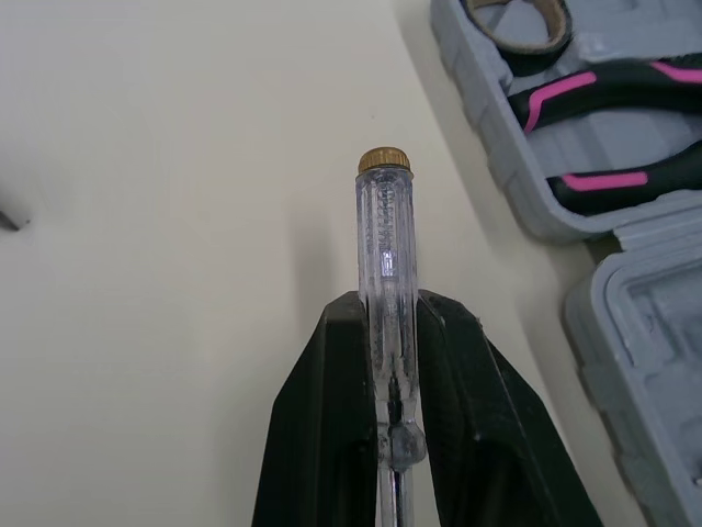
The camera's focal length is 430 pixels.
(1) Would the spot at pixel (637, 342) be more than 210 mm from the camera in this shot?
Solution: No
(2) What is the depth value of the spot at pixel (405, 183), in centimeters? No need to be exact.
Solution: Roughly 10 cm
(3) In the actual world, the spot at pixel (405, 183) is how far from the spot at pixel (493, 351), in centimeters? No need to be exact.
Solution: Roughly 4 cm
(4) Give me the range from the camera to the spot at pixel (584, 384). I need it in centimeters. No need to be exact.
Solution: Roughly 13 cm
